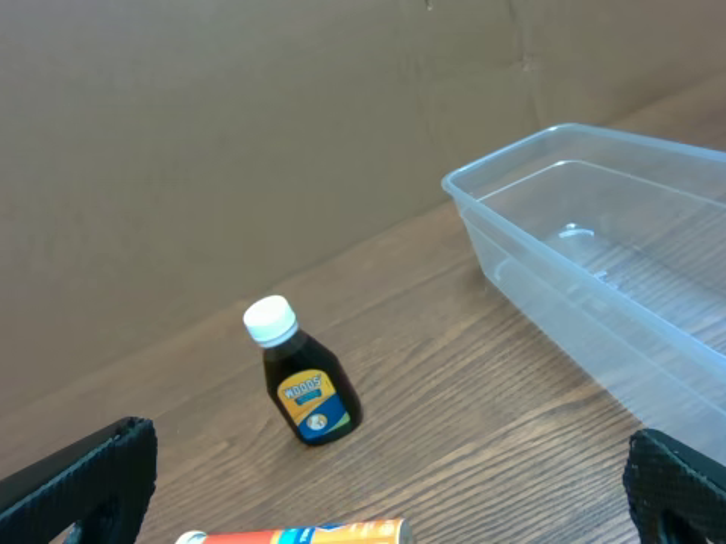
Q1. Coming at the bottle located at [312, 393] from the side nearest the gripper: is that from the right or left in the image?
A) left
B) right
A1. B

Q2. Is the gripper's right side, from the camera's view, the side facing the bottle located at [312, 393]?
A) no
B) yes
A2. A

